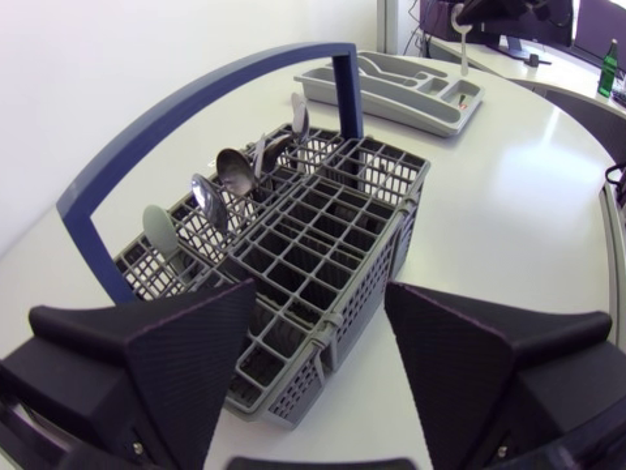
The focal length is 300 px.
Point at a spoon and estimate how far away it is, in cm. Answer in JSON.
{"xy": [206, 196], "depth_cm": 15.2}
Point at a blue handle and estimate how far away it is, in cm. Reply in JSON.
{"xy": [157, 123], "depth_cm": 9.3}
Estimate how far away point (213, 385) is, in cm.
6.6
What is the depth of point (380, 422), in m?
0.19
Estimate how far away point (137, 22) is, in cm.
45.0
